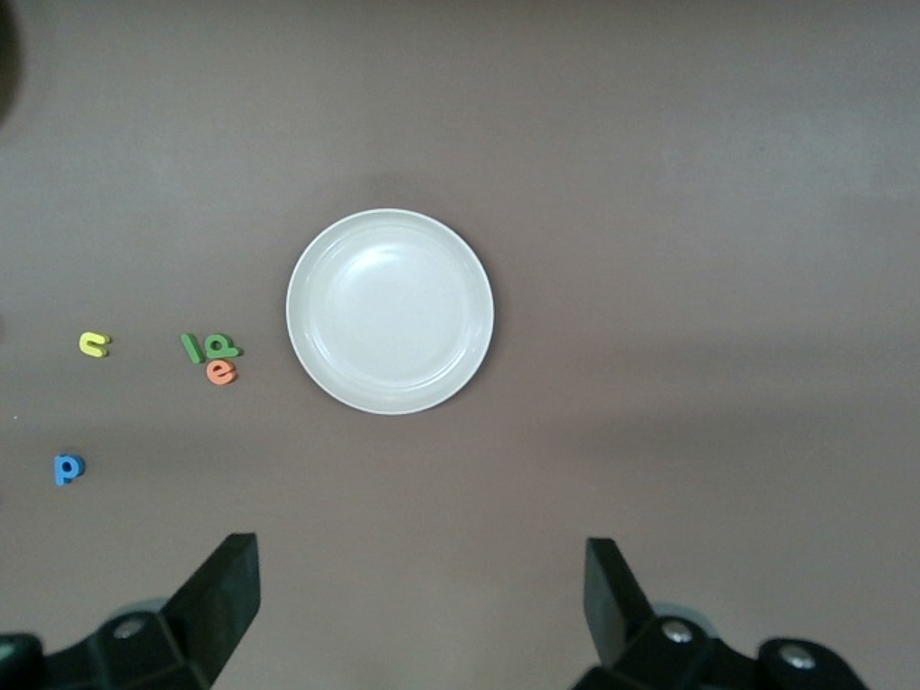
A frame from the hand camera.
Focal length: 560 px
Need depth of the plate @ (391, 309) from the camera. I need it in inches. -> 21.8 in
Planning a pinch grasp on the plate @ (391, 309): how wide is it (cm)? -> 19.9 cm
